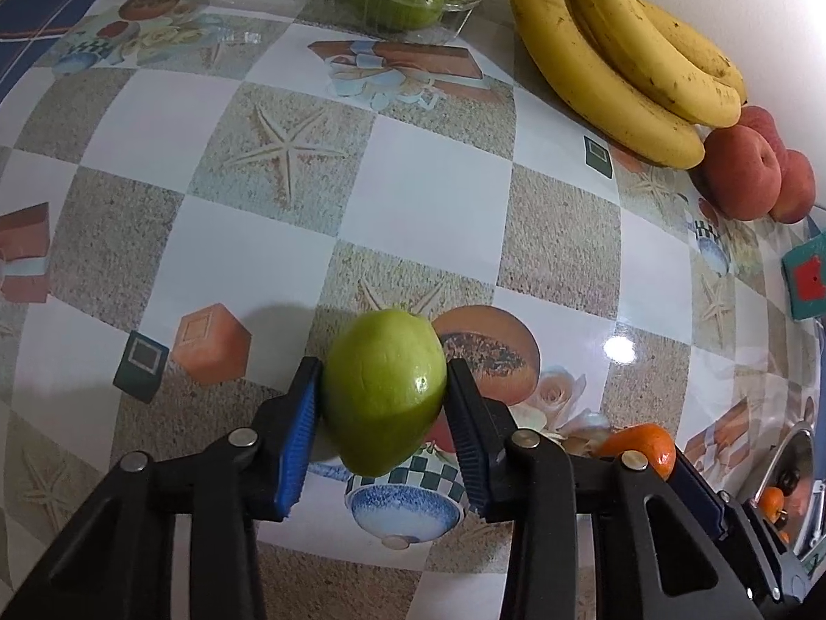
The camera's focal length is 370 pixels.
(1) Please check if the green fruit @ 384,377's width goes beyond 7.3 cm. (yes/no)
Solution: no
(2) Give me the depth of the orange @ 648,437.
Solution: 11.0 cm
